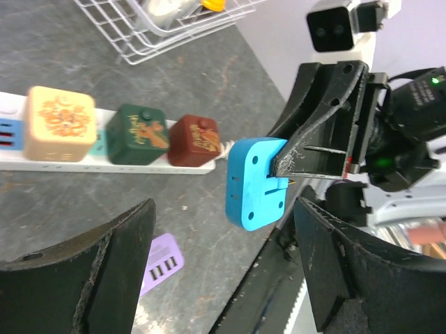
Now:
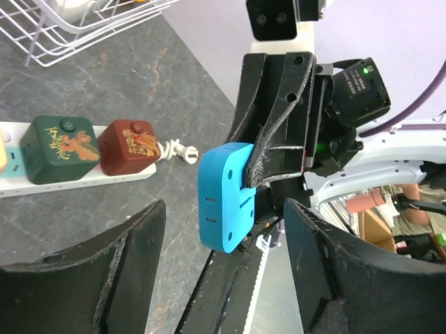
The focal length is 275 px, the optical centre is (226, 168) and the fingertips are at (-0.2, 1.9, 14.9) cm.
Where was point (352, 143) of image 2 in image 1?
[423, 159]
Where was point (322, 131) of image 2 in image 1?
[386, 144]
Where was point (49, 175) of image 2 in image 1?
[124, 156]
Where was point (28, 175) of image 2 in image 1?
[109, 155]
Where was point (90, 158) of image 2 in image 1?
[160, 145]
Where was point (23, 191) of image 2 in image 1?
[102, 168]
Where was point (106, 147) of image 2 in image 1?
[174, 139]
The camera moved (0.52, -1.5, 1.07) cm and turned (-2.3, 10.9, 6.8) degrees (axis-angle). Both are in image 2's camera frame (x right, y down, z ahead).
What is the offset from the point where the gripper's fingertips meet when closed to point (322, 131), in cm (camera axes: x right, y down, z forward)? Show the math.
Match in image 1: (386, 144)
Lens distortion: too large to triangulate
Depth by eye ~ 33.1 cm
Right of the camera = (x - centre x) * depth / focal length = (322 - 226) * 33.1 / 275 = 11.6 cm
Down from the camera = (y - centre y) * depth / focal length = (131 - 168) * 33.1 / 275 = -4.5 cm
Offset = (right, down, depth) - fingertips = (11.6, -4.5, 33.1) - (-0.2, 1.9, 14.9) = (11.8, -6.4, 18.2) cm
Is that point where the fingertips would close? no
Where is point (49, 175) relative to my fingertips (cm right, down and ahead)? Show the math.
Match in image 1: (124, 156)
Lens distortion: small
With the camera's turn undone = (124, 156) rotated by (2.3, -10.9, -6.8) degrees = (57, 160)
Disparity in y = 160 - 175 = -15 px
Pixels from centre = 160 - 168 = -8 px
Depth = (focal length * move down - pixels from centre * move ahead) / disparity = (275 * (-1.5) - (-8) * 1.07) / (-15) = (-412.5 - (-8.56)) / (-15) = -403.94 / (-15) = 26.9 cm
Right of the camera ~ -17.7 cm
Down from the camera ~ 0.7 cm
Offset = (right, down, depth) - fingertips = (-17.7, 0.7, 26.9) - (-0.2, 1.9, 14.9) = (-17.5, -1.2, 12.0) cm
Is that point where the fingertips would close? no
